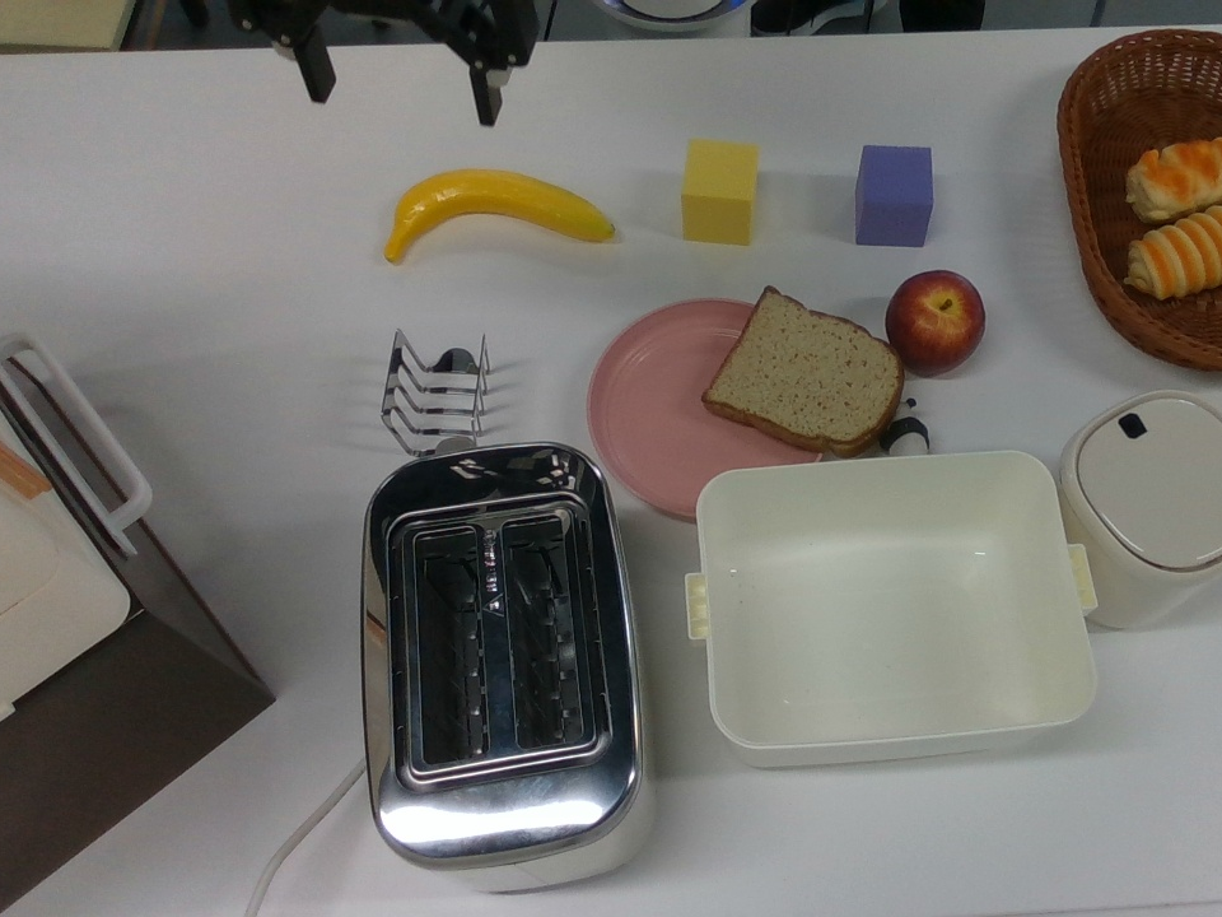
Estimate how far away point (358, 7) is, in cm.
55.4
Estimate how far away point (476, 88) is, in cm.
58.8
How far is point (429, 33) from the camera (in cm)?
55.4
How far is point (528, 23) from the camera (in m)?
0.57
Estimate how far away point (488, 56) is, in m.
0.57
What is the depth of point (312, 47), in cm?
59.1
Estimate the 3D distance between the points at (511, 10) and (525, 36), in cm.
2.7
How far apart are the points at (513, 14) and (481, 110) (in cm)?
6.8
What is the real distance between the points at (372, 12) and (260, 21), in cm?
6.4
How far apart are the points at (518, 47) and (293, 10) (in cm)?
11.0
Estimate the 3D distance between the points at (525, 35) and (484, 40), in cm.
2.2
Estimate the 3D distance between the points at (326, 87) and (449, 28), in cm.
10.5
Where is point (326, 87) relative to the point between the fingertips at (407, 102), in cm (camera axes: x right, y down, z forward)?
-4.3, -0.8, -0.2
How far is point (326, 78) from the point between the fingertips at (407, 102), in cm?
4.5
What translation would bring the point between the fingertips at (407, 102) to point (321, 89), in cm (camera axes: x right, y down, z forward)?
-4.4, -0.4, -0.8
